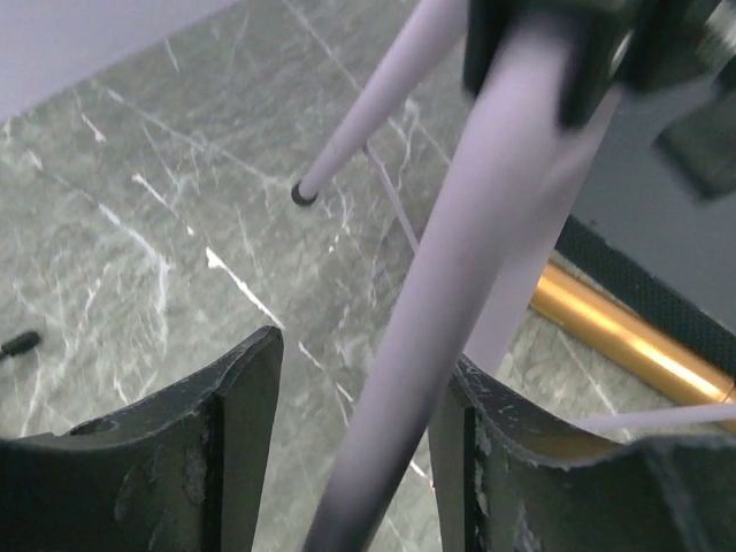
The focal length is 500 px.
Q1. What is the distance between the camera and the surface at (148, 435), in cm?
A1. 7.0 cm

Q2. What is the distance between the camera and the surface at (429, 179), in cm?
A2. 42.3 cm

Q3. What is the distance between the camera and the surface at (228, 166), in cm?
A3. 44.2 cm

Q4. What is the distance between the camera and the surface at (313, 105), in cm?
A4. 47.9 cm

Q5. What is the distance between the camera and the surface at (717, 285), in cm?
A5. 30.8 cm

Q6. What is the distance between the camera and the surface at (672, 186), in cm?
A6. 35.1 cm

